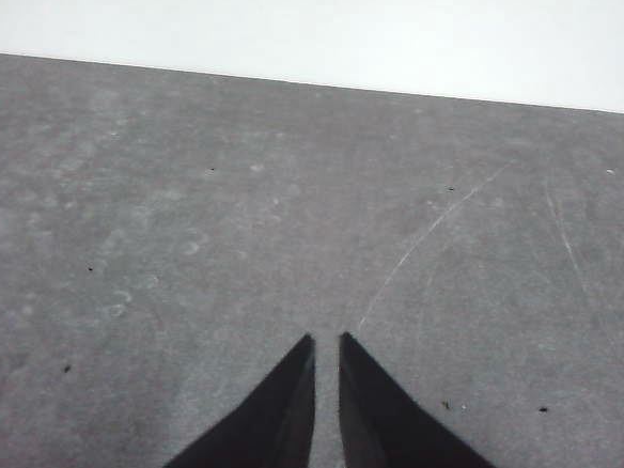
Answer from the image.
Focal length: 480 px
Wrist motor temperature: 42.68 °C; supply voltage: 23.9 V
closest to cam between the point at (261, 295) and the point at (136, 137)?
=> The point at (261, 295).
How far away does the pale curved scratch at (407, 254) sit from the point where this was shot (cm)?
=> Roughly 36.6 cm.
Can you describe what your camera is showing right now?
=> I see a mostly bare, mottled grey surface with pale scratches and a few small dark specks, a plain white area beyond it, and two dark, blurry gripper fingers at the bottom.
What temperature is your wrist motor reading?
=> 42.68 °C
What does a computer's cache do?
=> A cache keeps frequently used data close at hand so the computer can get to it faster.
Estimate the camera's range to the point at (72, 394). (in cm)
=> Roughly 24.0 cm.
